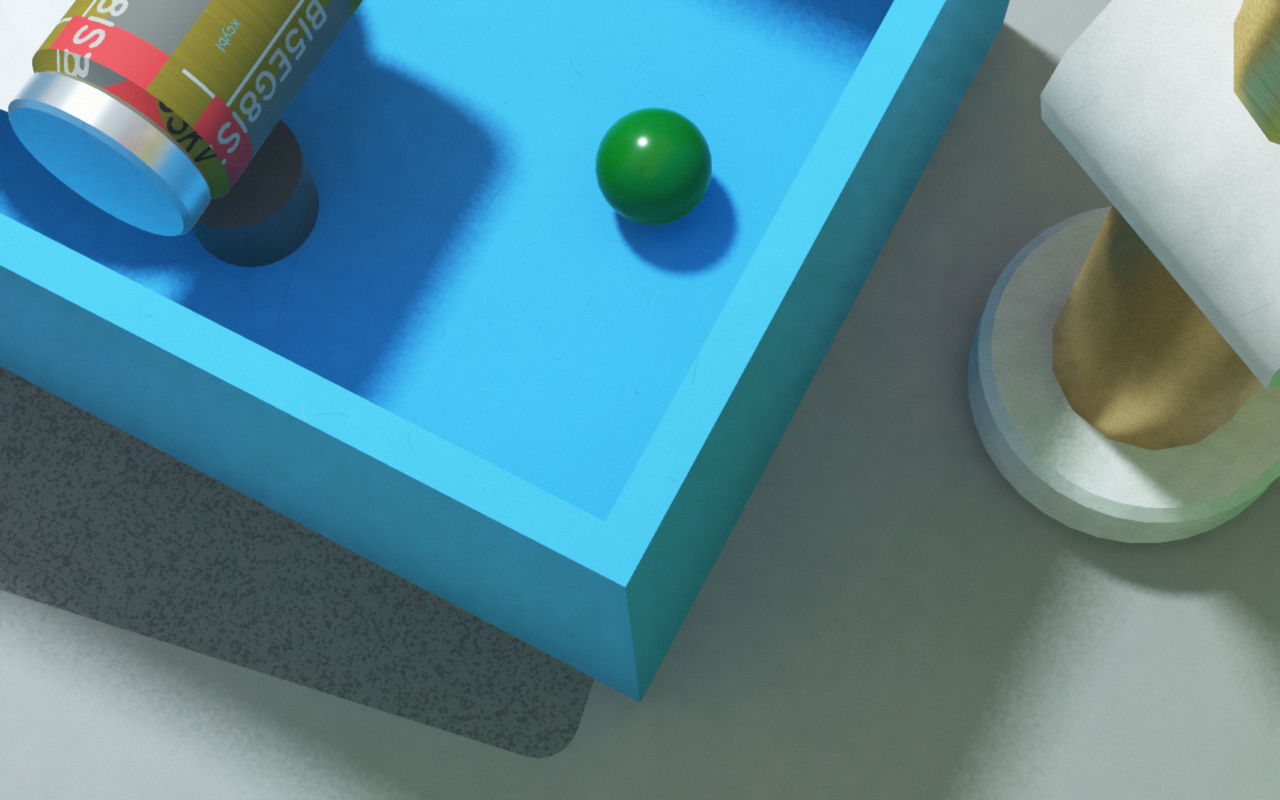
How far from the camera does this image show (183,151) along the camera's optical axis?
0.621 meters

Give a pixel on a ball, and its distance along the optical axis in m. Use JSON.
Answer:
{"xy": [653, 166], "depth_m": 0.700}

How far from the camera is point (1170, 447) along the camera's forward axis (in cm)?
67.0

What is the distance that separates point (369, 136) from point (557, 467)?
15.2cm

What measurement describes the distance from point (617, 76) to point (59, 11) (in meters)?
0.208

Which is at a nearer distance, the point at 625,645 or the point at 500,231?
the point at 625,645

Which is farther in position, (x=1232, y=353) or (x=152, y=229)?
(x=152, y=229)

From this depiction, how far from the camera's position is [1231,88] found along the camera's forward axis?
0.490m

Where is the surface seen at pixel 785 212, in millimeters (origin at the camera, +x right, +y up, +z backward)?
(41, 53, -555)

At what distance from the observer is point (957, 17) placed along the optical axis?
621 millimetres

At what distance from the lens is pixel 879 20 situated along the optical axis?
763 mm

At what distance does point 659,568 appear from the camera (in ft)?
1.859

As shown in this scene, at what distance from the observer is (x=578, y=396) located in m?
0.716

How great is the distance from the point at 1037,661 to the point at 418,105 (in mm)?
310

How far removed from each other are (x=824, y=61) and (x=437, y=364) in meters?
0.190

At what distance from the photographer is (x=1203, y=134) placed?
495 millimetres

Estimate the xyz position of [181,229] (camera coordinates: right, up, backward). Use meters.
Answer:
(-0.150, 0.056, -0.644)

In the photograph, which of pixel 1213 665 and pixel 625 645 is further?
pixel 1213 665
